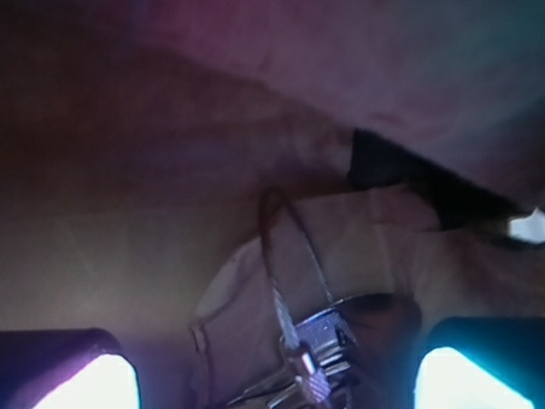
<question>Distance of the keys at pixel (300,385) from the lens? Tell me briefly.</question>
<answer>0.097 m or so.</answer>
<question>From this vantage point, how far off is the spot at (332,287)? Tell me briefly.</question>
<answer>0.106 m from the camera.</answer>
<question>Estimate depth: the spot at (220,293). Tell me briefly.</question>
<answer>Depth: 0.099 m.</answer>
